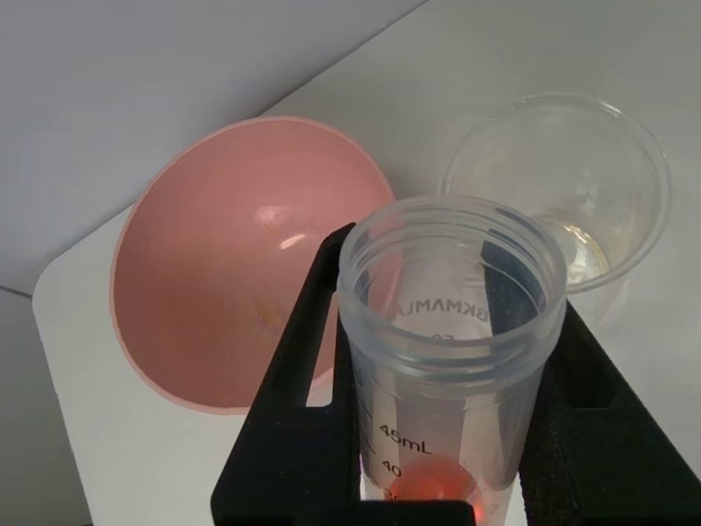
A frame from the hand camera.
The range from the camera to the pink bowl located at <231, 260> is 0.32 m.
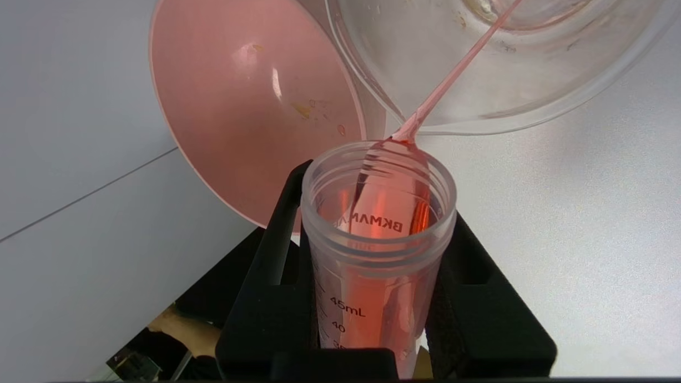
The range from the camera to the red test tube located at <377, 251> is 0.07 m.
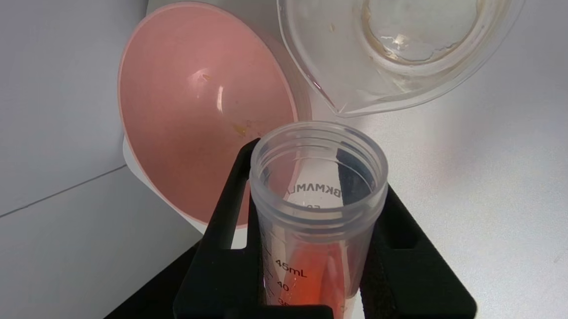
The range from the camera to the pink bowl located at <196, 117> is 0.27 m.
